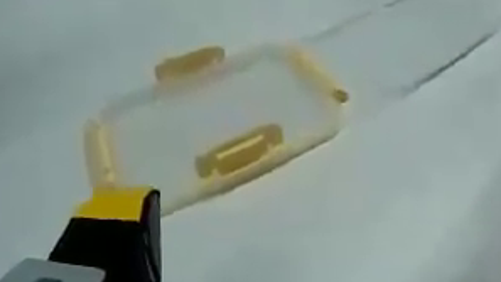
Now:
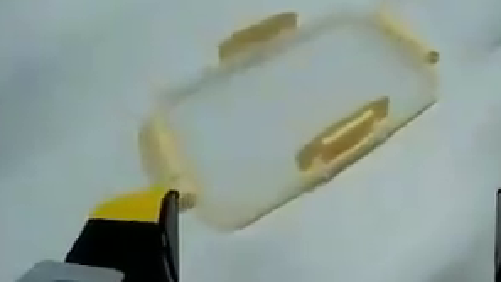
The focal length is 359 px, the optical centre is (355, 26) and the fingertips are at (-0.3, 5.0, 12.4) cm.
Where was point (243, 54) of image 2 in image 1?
[176, 78]
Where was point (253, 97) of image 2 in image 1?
[179, 114]
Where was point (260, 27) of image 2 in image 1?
[190, 57]
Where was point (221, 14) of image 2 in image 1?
[177, 36]
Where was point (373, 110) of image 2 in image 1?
[264, 135]
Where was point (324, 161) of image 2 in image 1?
[221, 173]
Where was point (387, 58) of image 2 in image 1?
[298, 94]
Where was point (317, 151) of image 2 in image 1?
[214, 164]
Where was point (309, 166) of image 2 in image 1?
[208, 175]
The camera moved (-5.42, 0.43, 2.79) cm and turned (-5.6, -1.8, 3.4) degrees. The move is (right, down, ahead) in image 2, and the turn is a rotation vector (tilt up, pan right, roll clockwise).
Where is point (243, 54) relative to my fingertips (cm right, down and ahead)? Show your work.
Match in image 1: (176, 78)
Lens distortion: too large to triangulate
Estimated depth ≈ 23.9 cm
Right of the camera ≈ -7.7 cm
Down from the camera ≈ 1.9 cm
Offset = (right, down, depth) - fingertips = (-7.7, 1.9, 23.9) - (-0.3, 5.0, 12.4) = (-7.4, -3.1, 11.5) cm
Would closing now pinch that exact spot? no
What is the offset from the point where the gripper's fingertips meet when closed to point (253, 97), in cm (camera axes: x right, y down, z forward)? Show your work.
Match in image 1: (179, 114)
Lens distortion: too large to triangulate
Estimated depth ≈ 22.3 cm
Right of the camera ≈ -6.6 cm
Down from the camera ≈ 4.6 cm
Offset = (right, down, depth) - fingertips = (-6.6, 4.6, 22.3) - (-0.3, 5.0, 12.4) = (-6.3, -0.4, 9.9) cm
Would closing now pinch that exact spot? no
